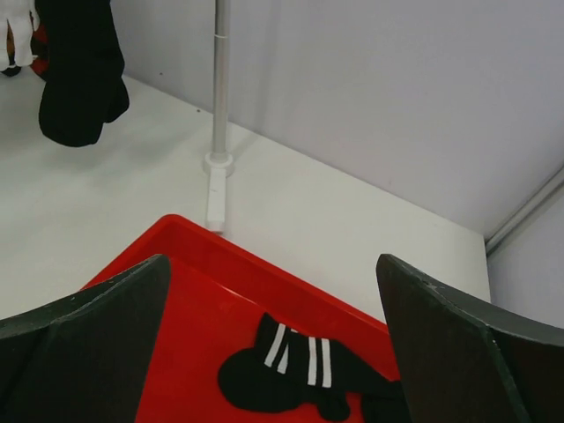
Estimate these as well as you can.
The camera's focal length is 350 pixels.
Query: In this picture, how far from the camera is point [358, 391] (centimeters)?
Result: 42.3 cm from the camera.
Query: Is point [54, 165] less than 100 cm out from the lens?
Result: yep
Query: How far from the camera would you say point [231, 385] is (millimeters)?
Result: That's 396 mm.
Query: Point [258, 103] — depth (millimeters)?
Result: Roughly 773 mm from the viewpoint.
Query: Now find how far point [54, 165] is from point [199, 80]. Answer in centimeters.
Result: 36.8 cm or so.
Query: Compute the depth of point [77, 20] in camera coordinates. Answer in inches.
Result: It's about 16.1 in away.
